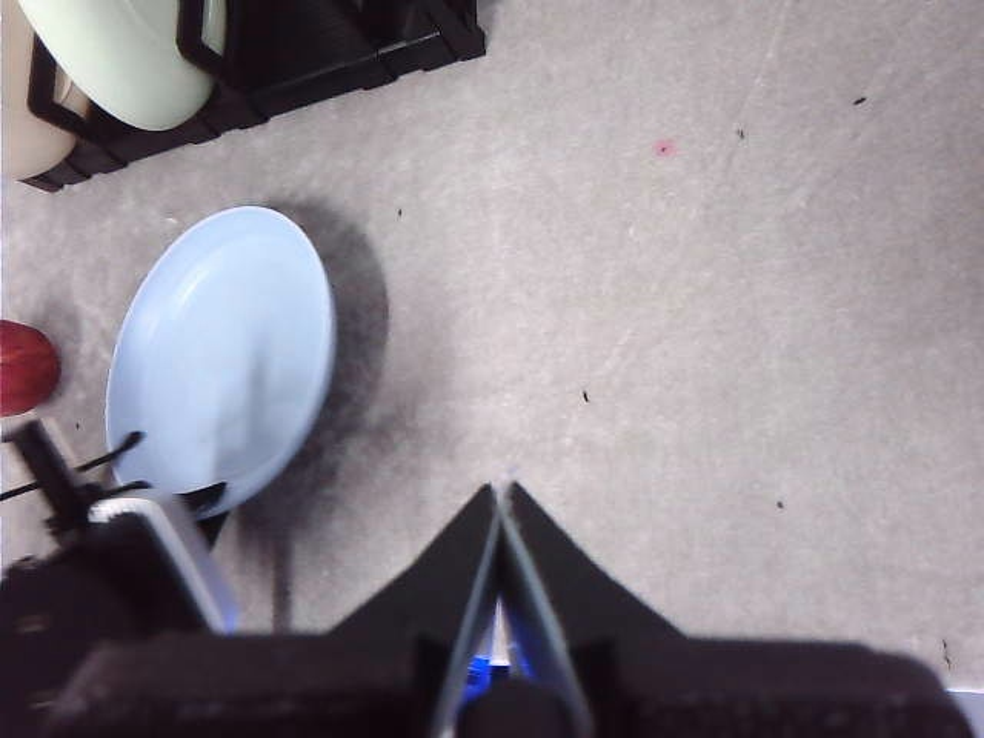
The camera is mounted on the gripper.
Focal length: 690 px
the pale green plate at (x=116, y=54) vertical alignment error from the gripper axis, hand camera: up: 4 inches
offset from gripper axis to the black plate rack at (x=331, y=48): left: 4 inches / up: 4 inches
remaining fingertip advance to the blue plate at (x=222, y=352): 13 inches
forward fingertip travel left to the black plate rack: 15 inches
the pale green plate at (x=116, y=54) left or right of hand: left
the blue plate at (x=222, y=352) horizontal side vs hand: left
